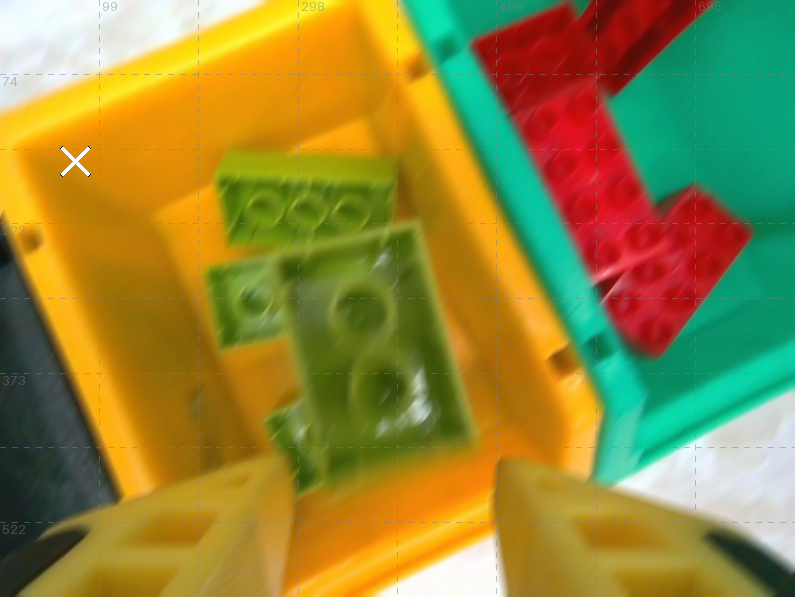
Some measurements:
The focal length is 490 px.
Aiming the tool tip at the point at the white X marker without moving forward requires 0.092 m left and 0.047 m up.
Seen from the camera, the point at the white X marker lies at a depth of 0.139 m.
